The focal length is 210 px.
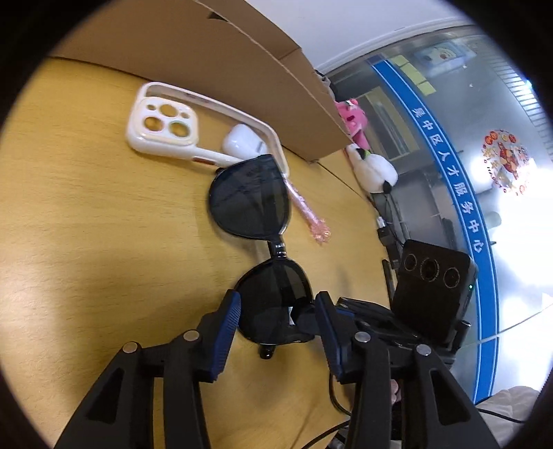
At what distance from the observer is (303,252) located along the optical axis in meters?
0.23

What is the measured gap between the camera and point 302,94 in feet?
0.58

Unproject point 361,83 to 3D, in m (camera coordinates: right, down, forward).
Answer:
(0.438, -0.810, 0.829)

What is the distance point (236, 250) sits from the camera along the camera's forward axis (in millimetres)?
154

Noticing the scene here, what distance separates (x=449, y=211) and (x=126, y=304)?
947 millimetres

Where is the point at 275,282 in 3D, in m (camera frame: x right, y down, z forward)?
(-0.001, 0.028, 0.133)

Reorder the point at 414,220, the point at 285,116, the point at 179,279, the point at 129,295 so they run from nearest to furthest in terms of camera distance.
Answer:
the point at 129,295, the point at 179,279, the point at 285,116, the point at 414,220

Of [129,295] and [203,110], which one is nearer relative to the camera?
[129,295]

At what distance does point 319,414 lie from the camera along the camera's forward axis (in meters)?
0.16

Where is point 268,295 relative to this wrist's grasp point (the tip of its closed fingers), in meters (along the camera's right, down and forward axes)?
(-0.006, 0.002, 0.001)

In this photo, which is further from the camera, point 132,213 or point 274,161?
point 274,161

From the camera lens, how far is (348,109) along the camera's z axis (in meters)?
0.54

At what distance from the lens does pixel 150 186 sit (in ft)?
0.36

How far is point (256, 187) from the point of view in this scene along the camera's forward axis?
0.471ft

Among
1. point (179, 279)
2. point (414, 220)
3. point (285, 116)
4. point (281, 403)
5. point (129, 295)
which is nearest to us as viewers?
point (129, 295)

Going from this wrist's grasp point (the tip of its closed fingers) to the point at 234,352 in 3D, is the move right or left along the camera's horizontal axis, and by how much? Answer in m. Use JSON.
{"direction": "left", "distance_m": 0.028}

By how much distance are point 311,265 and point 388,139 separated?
33.87 inches

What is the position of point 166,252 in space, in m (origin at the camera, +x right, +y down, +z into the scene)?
(-0.064, 0.008, 0.109)

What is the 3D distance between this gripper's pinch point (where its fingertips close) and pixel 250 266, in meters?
0.04

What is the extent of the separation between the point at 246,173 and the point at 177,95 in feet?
0.33

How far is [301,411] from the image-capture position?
14.4 centimetres

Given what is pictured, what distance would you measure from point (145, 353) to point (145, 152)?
0.11 meters

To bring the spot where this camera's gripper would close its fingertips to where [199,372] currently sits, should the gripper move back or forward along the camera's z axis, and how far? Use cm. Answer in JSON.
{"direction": "back", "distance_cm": 7.2}

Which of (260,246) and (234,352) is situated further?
(260,246)

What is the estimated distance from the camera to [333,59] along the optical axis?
777mm

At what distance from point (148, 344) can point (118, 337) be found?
0.02 metres

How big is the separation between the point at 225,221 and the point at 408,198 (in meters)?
0.86
